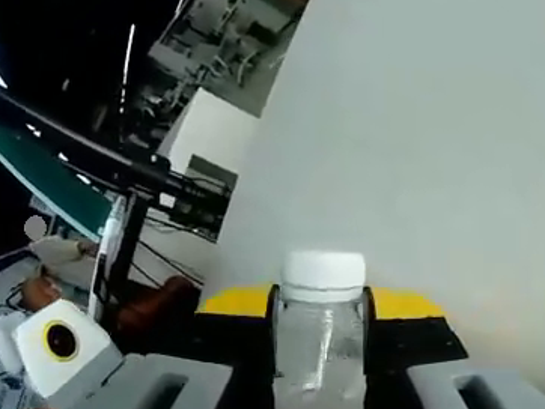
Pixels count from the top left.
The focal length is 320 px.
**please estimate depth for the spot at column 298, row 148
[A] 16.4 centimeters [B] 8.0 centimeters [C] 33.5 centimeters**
C

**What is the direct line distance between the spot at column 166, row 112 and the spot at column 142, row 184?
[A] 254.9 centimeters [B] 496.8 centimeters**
B

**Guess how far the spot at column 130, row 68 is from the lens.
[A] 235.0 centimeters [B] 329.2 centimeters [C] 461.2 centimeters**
C

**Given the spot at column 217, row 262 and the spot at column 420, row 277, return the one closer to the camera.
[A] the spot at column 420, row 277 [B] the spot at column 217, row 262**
A

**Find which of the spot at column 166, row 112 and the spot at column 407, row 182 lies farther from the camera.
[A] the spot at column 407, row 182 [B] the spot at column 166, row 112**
B

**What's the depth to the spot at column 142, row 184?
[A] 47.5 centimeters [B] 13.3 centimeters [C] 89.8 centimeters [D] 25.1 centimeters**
A

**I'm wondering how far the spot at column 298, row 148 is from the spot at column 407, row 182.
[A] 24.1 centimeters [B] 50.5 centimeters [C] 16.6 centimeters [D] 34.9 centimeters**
C

